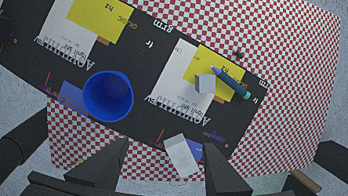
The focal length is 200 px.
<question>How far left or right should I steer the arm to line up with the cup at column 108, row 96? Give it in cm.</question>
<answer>left: 15.0</answer>
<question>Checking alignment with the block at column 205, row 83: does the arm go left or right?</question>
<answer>right</answer>
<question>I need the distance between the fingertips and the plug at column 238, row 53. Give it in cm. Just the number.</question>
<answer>35.9</answer>
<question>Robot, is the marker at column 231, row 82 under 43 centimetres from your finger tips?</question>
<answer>yes</answer>
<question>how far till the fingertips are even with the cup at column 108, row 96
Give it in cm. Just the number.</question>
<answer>27.2</answer>
